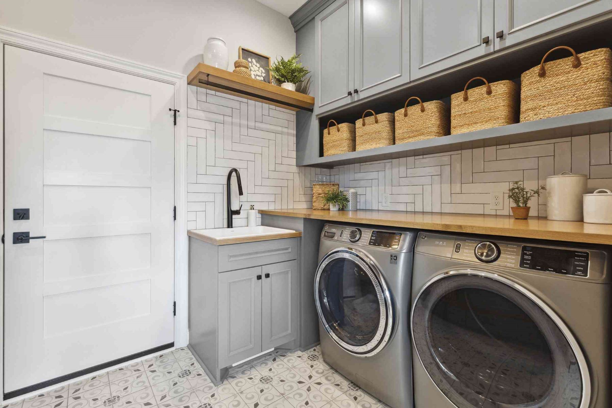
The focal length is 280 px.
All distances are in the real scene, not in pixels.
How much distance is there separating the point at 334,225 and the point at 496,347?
1.05 m

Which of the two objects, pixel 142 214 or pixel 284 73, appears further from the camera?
pixel 284 73

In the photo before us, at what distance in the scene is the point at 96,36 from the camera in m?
1.87

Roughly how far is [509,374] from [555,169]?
1.19 meters

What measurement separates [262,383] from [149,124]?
1.94m

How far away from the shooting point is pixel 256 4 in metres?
2.60

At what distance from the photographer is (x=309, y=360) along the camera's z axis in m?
2.00

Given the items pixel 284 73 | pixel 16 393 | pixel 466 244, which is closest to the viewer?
pixel 466 244

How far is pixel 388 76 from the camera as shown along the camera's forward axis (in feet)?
6.42

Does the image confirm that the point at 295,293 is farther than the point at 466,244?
Yes

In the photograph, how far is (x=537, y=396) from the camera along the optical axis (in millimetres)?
1027

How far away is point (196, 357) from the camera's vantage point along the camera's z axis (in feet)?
6.67

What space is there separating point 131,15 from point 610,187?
3.10m

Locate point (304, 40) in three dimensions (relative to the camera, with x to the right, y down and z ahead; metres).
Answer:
(-0.02, -1.62, 2.78)

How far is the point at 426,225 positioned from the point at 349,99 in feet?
4.33

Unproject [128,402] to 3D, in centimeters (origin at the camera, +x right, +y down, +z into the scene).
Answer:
(-100, 112, 159)

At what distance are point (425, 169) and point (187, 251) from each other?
77.7 inches

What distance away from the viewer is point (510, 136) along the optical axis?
4.93 ft

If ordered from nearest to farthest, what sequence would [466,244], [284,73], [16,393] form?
[466,244] → [16,393] → [284,73]

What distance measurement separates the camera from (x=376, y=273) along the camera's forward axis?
1516 mm

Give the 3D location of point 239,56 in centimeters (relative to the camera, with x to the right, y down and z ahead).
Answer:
(-58, -129, 245)

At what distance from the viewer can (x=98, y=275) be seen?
74.1 inches

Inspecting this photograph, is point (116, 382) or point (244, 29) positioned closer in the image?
point (116, 382)
